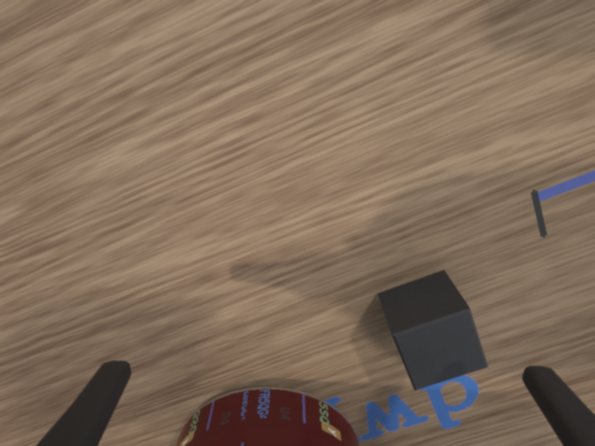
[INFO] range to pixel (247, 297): 130 mm
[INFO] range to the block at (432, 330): 110 mm
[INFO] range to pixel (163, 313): 132 mm
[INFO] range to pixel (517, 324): 135 mm
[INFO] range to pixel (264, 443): 119 mm
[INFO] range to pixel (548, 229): 122 mm
